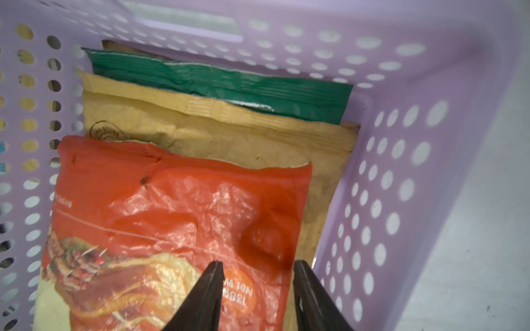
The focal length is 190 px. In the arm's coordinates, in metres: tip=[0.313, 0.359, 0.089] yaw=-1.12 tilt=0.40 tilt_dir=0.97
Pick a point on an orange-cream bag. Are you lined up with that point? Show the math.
Orange-cream bag: at (153, 213)
Spot straight below the gripper: (259, 268)
Error right in the picture ≈ -0.066 m
Error up in the picture ≈ 0.021 m
Picture right, in the arm's axes = (cos(yaw), sin(yaw)) = (cos(-1.12), sin(-1.12)) = (0.436, -0.900)
Picture up, in the arm's axes = (-sin(yaw), cos(yaw)) = (0.900, 0.436)
Move = error right × picture right + error up × picture up = -0.066 × (0.436, -0.900) + 0.021 × (0.900, 0.436) = (-0.010, 0.069) m
New position = tip + move = (0.313, 0.359) + (-0.010, 0.069) = (0.303, 0.428) m
Distance to move = √((-0.010)² + 0.069²) = 0.070 m
Lined up (within 0.02 m)? 0.070 ≥ 0.02, so no
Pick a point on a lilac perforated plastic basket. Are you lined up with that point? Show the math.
Lilac perforated plastic basket: at (426, 55)
Spot straight below the gripper: (259, 268)
Error right in the picture ≈ 0.065 m
Error up in the picture ≈ 0.091 m
Picture right, in the arm's axes = (cos(yaw), sin(yaw)) = (cos(-1.12), sin(-1.12)) = (0.436, -0.900)
Picture up, in the arm's axes = (-sin(yaw), cos(yaw)) = (0.900, 0.436)
Move = error right × picture right + error up × picture up = 0.065 × (0.436, -0.900) + 0.091 × (0.900, 0.436) = (0.110, -0.019) m
New position = tip + move = (0.313, 0.359) + (0.110, -0.019) = (0.423, 0.340) m
Distance to move = √(0.110² + (-0.019)²) = 0.112 m
Lined up (within 0.02 m)? 0.112 ≥ 0.02, so no
